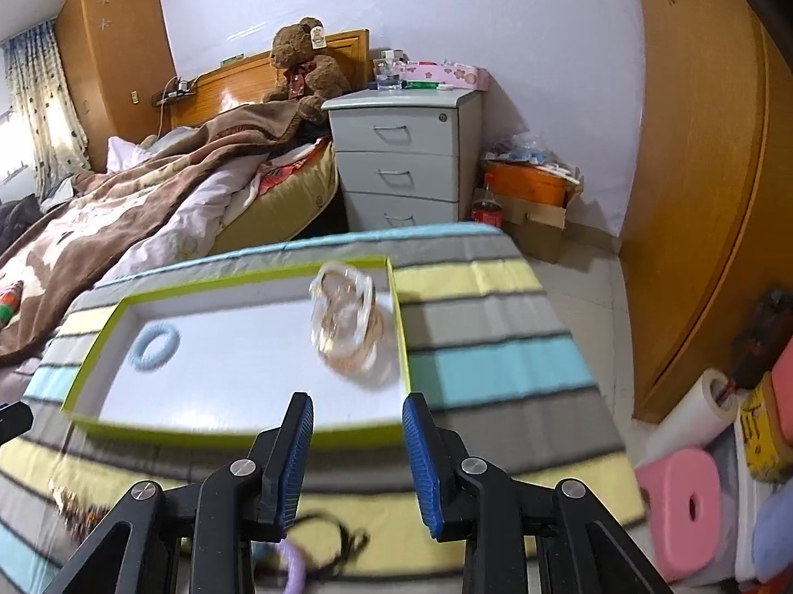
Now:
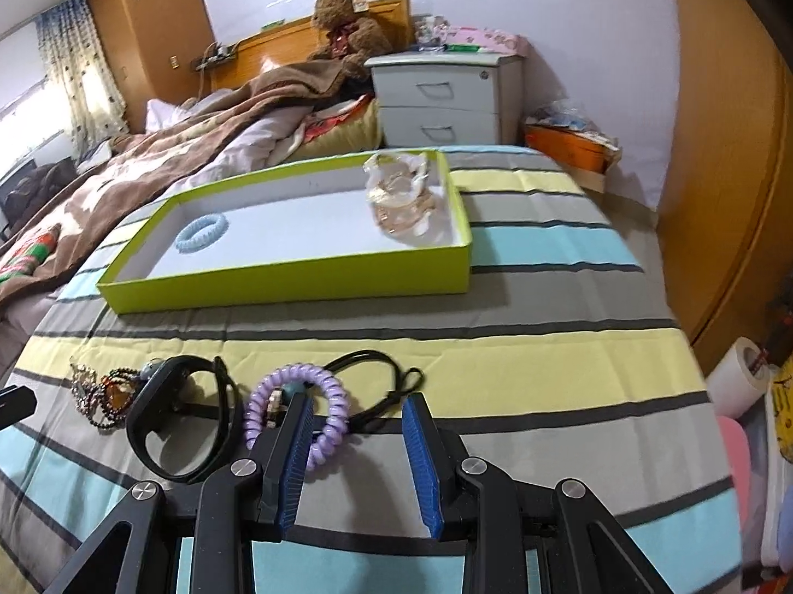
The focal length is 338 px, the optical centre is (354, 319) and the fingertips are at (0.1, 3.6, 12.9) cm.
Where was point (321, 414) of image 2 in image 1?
[282, 567]
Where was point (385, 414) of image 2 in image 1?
[336, 568]
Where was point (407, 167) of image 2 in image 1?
[354, 290]
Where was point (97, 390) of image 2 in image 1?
[83, 521]
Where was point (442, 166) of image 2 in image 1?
[391, 280]
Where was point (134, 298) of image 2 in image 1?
[97, 429]
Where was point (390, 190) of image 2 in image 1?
[335, 330]
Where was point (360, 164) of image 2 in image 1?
[306, 280]
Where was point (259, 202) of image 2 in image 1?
[210, 310]
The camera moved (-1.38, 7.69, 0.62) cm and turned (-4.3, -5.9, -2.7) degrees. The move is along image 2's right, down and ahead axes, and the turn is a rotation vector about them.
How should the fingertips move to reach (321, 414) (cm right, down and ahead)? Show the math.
Match in image 1: (282, 567)
Lens distortion: too large to triangulate
Estimated depth ≈ 14.9 cm
Right of the camera = (x - centre x) × depth / focal length = (321 - 354) × 14.9 / 338 = -1.5 cm
Down from the camera = (y - centre y) × depth / focal length = (414 - 319) × 14.9 / 338 = 4.2 cm
Offset = (right, down, depth) - fingertips = (-1.5, 4.2, 14.9) - (0.1, 3.6, 12.9) = (-1.6, 0.6, 2.0) cm
Would the fingertips close on that exact spot? no
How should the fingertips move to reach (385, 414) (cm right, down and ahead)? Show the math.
Match in image 1: (336, 568)
Lens distortion: too large to triangulate
Estimated depth ≈ 14.4 cm
Right of the camera ≈ 1.3 cm
Down from the camera ≈ 4.2 cm
Offset = (right, down, depth) - fingertips = (1.3, 4.2, 14.4) - (0.1, 3.6, 12.9) = (1.2, 0.6, 1.5) cm
Would the fingertips close on that exact spot? maybe
